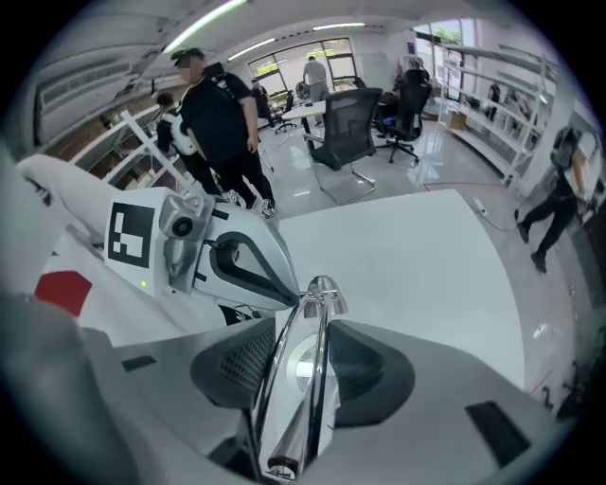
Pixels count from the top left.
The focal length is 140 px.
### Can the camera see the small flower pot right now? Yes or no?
no

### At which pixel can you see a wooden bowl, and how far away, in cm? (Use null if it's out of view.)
null

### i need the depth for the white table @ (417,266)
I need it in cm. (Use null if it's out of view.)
27 centimetres

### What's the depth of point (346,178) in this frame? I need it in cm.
170 centimetres

